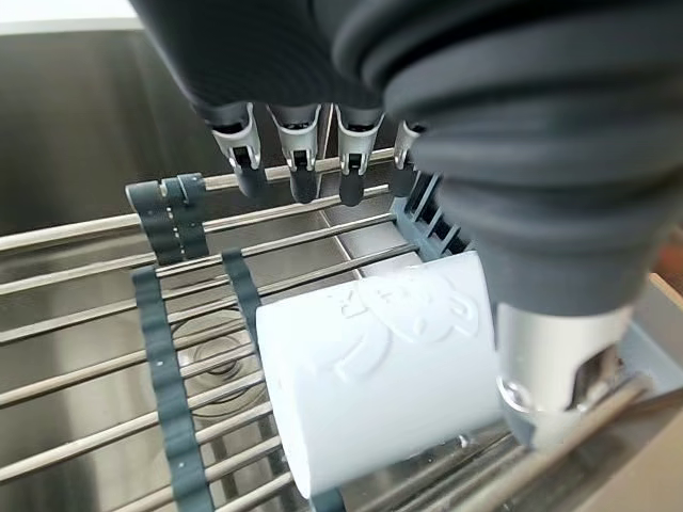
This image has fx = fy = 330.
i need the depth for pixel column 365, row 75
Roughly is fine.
about 6 cm
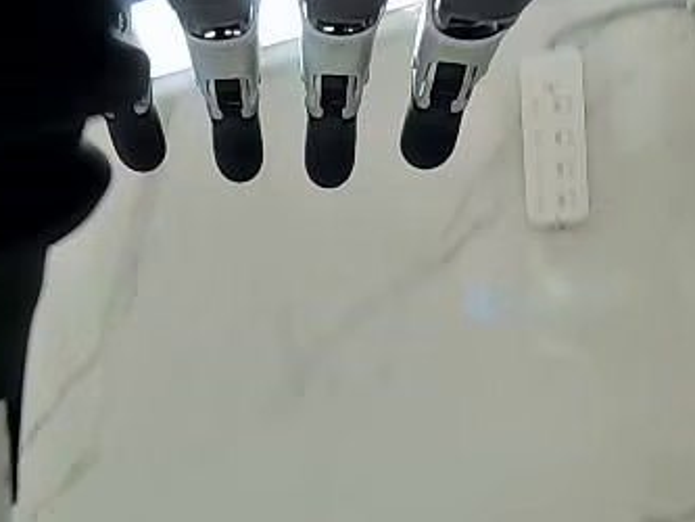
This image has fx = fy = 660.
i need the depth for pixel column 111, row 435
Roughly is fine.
about 112 cm
